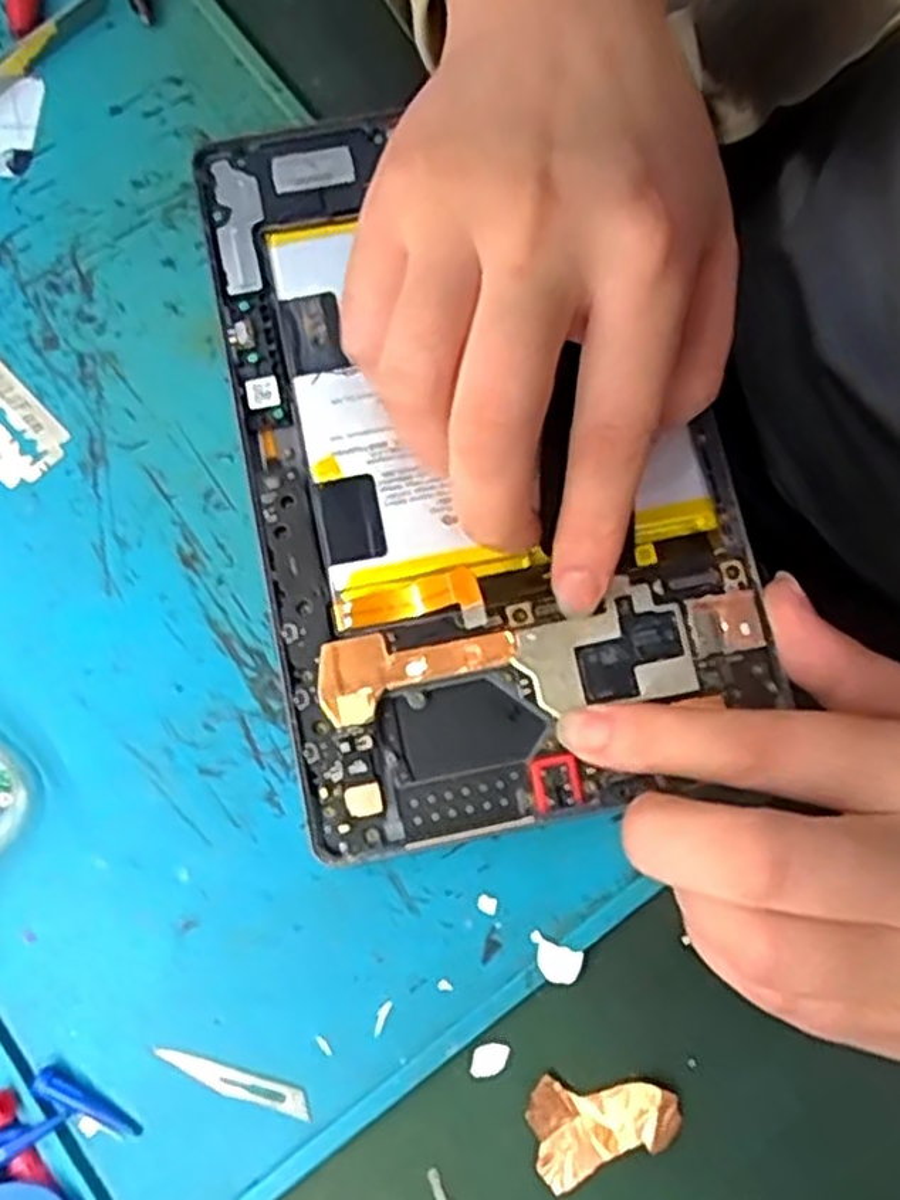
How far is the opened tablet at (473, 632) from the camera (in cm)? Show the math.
Edge pixels: (390, 114), (515, 828)
Physical size: about 19.9 cm
Size in the image = sqrt((515 - 390)^2 + (828 - 114)^2) = 725 px
Focal length: about 940 px
Depth = focal length * physical size / size in the image = 940 * 19.9 / 725 = 25.8 cm
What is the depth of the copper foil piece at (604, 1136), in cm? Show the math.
Edge pixels: (526, 1121), (682, 1121)
Physical size: about 3.8 cm
Size in the image = 682 - 526 = 156 px
Depth = focal length * physical size / size in the image = 940 * 3.8 / 156 = 22.9 cm
